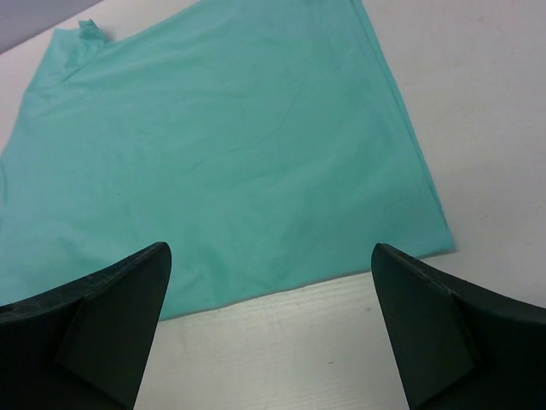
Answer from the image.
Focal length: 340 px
Quick one: pixel <93, 355> nearer the lens than pixel <34, 369>?

Nope.

Distance, pixel <34, 369> to pixel <343, 354>?

Approx. 267 millimeters.

Please estimate how far pixel <485, 87> lies from pixel <178, 260>.

Approx. 358 millimeters.

Work out how far pixel <178, 260> is from the camera's viewpoint.

Approx. 371 millimeters.

Please report the distance between the lens and pixel <485, 87>.

Approx. 320 millimeters.

